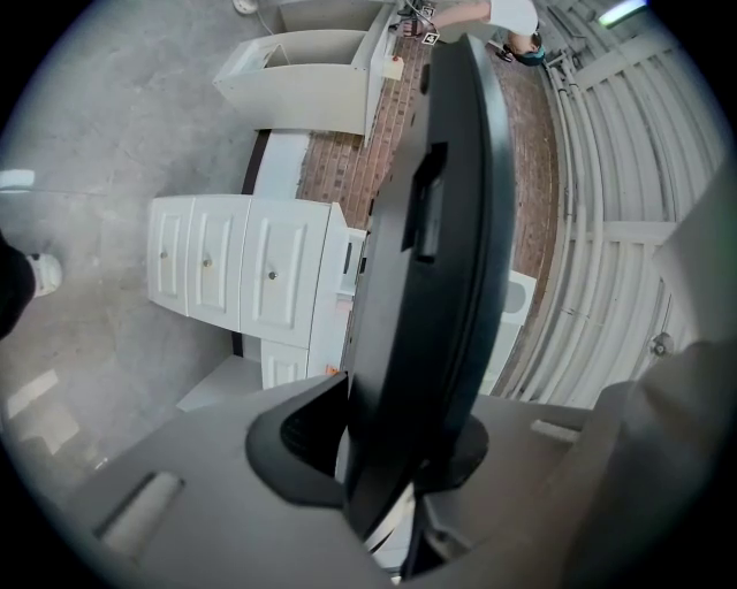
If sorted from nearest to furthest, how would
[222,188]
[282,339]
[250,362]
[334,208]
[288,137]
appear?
1. [334,208]
2. [282,339]
3. [222,188]
4. [288,137]
5. [250,362]

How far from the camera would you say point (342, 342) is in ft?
3.53

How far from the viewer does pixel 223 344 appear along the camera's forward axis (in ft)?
3.24

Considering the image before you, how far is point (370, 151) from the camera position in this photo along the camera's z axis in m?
0.93

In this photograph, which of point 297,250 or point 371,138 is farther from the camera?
point 371,138

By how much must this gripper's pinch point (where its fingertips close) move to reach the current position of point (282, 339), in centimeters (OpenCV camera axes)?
(-24.8, 8.2, 33.7)

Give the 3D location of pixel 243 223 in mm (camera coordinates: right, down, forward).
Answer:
(-332, -180, 385)

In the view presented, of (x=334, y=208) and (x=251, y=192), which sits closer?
(x=334, y=208)

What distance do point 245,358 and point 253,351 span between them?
0.367 ft

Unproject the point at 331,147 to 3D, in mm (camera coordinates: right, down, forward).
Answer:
(-240, -915, 904)

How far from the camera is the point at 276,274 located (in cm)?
41.4

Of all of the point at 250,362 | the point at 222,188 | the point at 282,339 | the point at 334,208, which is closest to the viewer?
the point at 334,208

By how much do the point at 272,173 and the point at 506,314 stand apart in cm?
167.8

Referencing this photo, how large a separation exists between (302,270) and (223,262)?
24.0 centimetres

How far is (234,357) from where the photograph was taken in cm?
107.7

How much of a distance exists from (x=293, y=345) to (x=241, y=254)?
0.29 metres

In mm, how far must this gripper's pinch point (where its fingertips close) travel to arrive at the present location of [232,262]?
498

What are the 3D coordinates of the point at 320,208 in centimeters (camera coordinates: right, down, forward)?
(-11.7, -20.2, 39.1)

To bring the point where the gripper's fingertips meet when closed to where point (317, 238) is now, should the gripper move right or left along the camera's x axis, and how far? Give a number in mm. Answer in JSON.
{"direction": "left", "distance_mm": 134}

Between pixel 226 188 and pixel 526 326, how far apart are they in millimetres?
2519

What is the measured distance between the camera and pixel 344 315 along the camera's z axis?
1043mm

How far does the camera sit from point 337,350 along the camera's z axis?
1.08 m

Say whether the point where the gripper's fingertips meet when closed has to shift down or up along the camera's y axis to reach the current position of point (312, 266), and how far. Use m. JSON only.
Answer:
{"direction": "up", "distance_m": 0.116}

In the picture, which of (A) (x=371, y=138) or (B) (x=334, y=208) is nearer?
(B) (x=334, y=208)

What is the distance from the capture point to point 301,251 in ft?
1.34

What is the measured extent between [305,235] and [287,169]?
87.8 centimetres

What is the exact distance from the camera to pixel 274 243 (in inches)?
15.76
